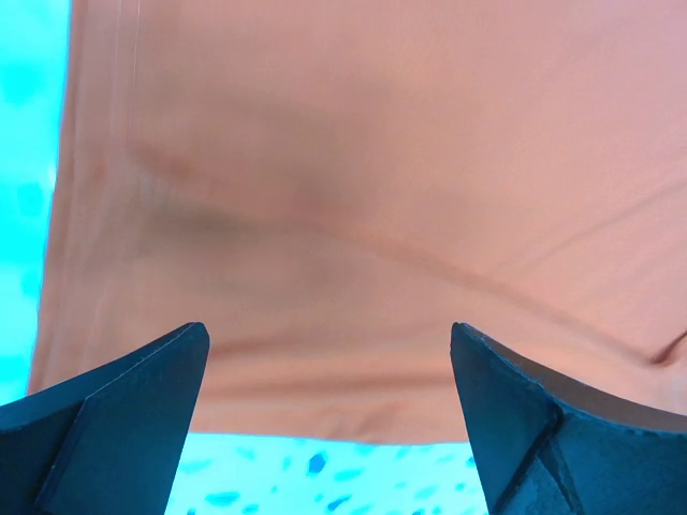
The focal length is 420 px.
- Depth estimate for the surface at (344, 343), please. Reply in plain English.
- 23.4 centimeters from the camera.
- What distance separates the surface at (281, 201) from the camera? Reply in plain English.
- That's 18.9 centimeters.
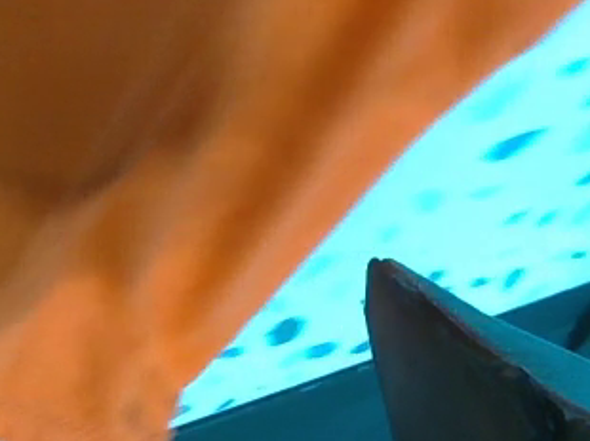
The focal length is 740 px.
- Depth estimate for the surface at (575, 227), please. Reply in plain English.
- 31.3 centimeters from the camera.
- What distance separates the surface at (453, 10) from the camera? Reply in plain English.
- That's 16.1 centimeters.
